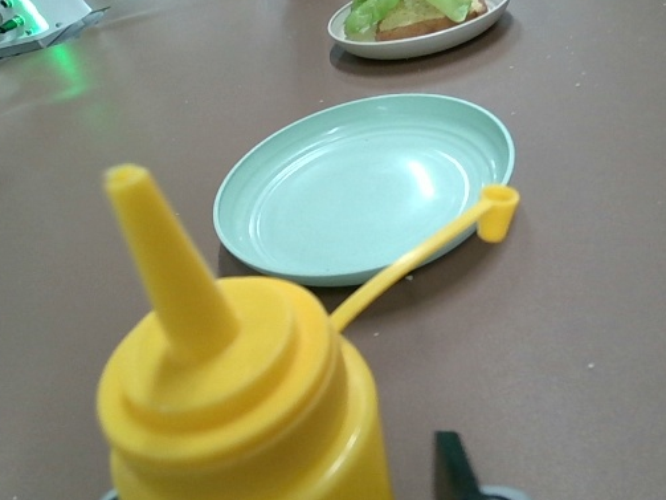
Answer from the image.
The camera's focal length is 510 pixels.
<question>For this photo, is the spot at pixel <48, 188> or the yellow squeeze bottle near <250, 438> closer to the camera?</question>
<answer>yellow squeeze bottle near <250, 438></answer>
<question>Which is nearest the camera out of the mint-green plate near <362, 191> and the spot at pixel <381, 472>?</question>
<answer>spot at pixel <381, 472></answer>
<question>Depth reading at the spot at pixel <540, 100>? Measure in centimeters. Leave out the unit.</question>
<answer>39.3</answer>
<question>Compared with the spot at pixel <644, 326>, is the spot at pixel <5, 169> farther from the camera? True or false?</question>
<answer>True.</answer>
